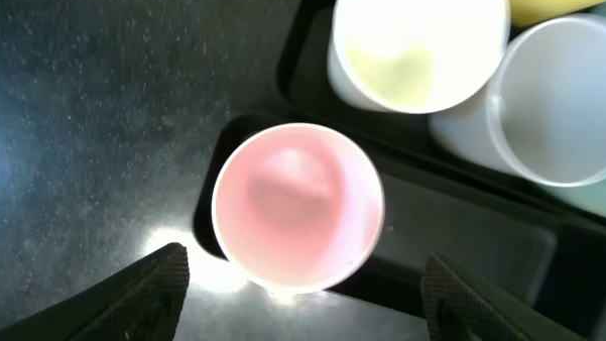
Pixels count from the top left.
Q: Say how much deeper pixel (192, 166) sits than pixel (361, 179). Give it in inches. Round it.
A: Approximately 3 inches.
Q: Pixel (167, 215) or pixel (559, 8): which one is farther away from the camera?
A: Pixel (167, 215).
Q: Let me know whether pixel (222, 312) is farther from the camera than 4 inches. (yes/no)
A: Yes.
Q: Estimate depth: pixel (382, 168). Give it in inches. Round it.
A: Approximately 9 inches.
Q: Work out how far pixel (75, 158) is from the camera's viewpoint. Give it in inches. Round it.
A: Approximately 9 inches.
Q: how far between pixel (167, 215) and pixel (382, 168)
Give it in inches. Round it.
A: Approximately 6 inches.
